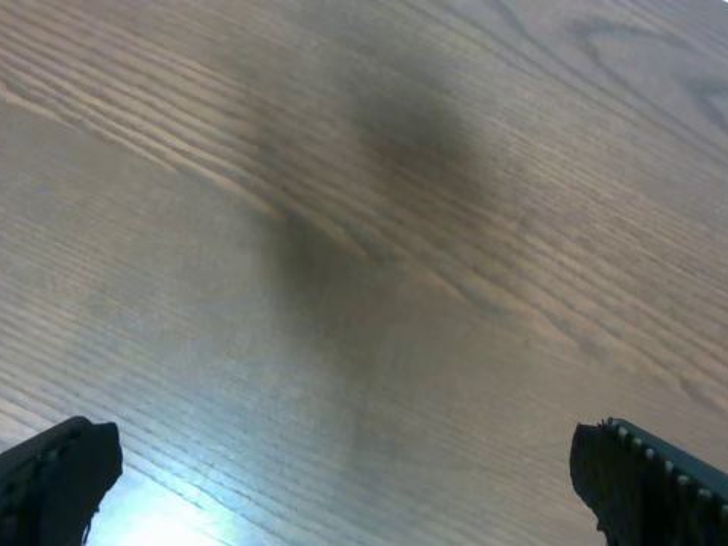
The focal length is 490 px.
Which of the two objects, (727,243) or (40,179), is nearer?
(40,179)

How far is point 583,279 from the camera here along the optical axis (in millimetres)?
362

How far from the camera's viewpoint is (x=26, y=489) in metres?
0.069

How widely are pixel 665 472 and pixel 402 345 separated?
25.6 centimetres

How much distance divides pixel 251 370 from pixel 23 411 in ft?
0.436

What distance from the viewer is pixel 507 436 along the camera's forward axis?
1.075ft

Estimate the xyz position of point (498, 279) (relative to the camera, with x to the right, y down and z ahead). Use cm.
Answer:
(9.4, 0.5, 35.0)

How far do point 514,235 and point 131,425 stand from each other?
0.284m

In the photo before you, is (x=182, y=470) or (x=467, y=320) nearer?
(x=182, y=470)

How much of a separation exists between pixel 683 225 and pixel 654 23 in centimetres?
18.2

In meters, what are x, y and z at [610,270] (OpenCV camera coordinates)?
(0.182, -0.002, 0.368)

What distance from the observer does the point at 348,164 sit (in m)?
0.350

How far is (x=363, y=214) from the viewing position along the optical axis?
0.343m

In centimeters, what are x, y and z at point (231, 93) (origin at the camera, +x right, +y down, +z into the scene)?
(-9.4, -12.7, 34.6)

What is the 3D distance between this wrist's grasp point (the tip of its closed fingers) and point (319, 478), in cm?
22.7

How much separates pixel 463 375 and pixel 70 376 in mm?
246

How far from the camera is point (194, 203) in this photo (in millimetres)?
324

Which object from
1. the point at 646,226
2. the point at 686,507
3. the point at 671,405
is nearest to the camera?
the point at 686,507

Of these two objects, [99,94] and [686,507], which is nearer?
[686,507]

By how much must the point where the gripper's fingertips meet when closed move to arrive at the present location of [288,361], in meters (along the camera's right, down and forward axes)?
(-0.044, 0.023, 0.218)

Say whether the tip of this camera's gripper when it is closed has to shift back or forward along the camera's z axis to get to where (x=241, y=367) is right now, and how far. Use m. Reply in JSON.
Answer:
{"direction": "forward", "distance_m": 0.212}

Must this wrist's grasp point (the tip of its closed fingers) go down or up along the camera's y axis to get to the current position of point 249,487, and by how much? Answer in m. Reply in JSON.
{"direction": "down", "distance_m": 0.095}

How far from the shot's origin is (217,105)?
13.47 inches

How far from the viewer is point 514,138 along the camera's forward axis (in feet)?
1.241

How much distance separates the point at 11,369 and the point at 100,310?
6.0 cm

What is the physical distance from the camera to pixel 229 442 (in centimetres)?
29.7

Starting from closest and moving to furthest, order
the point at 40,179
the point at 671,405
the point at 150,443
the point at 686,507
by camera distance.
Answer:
the point at 686,507 → the point at 150,443 → the point at 40,179 → the point at 671,405
